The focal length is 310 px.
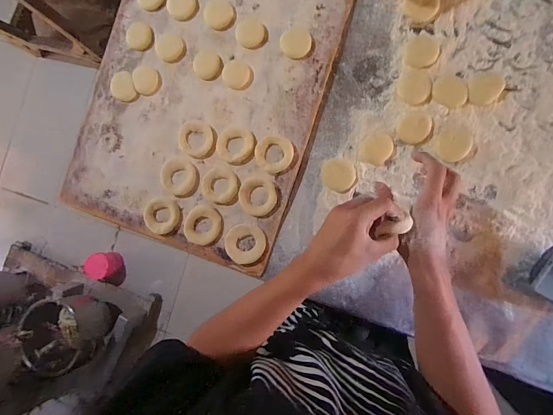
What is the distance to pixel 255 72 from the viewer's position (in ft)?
1.832

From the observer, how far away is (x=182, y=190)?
569mm

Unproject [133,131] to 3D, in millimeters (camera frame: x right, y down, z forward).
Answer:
(-273, -144, 599)

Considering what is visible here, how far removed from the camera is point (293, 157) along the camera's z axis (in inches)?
21.14

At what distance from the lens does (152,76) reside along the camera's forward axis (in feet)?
1.938

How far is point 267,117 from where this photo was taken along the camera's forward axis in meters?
0.551

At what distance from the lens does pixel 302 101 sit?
0.542 meters

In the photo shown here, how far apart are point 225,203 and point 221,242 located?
0.070m

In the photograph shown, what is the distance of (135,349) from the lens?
56.18 inches

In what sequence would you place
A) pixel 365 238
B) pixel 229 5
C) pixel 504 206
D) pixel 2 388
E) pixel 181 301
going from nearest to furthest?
pixel 365 238
pixel 504 206
pixel 229 5
pixel 2 388
pixel 181 301

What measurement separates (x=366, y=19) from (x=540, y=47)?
0.273m

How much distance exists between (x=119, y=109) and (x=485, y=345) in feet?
2.459

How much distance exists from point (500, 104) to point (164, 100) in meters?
0.574

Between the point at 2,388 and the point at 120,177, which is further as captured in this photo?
the point at 2,388

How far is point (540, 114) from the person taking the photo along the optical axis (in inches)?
19.12

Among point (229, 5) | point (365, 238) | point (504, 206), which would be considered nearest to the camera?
point (365, 238)

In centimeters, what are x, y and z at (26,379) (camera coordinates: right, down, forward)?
(-88.6, 60.8, 110.8)

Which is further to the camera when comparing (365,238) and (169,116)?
(169,116)

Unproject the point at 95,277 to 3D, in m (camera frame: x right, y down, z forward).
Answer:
(-0.874, 0.336, 1.513)

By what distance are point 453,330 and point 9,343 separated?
1.270 meters

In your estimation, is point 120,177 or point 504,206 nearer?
point 504,206

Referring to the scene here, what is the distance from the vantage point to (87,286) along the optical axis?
4.834 feet

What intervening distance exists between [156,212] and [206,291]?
1.061 metres
